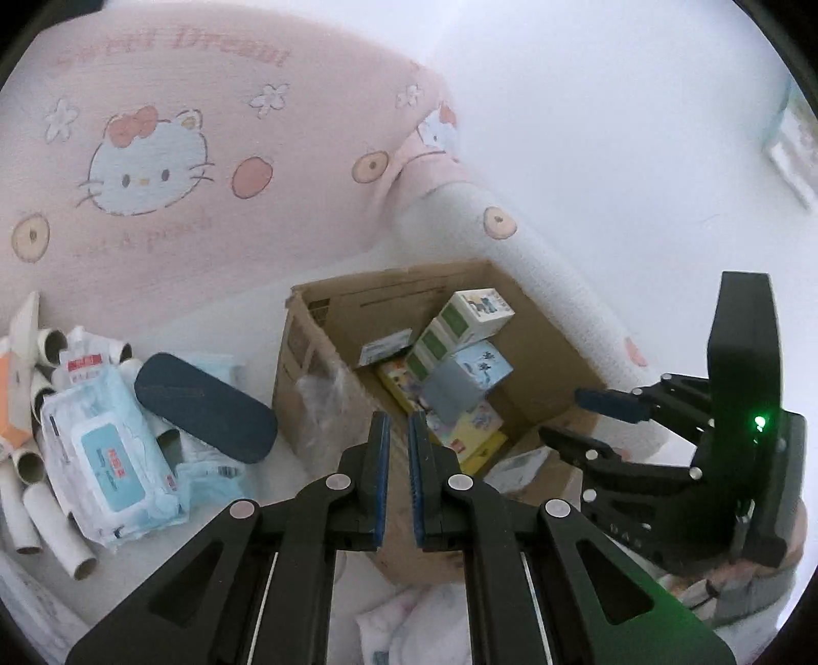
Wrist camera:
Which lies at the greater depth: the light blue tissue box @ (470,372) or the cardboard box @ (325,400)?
The light blue tissue box
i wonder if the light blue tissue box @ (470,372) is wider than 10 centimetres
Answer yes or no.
No
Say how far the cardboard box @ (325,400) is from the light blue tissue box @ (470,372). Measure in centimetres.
Around 19.4 centimetres
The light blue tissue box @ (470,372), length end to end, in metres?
Around 0.114 metres
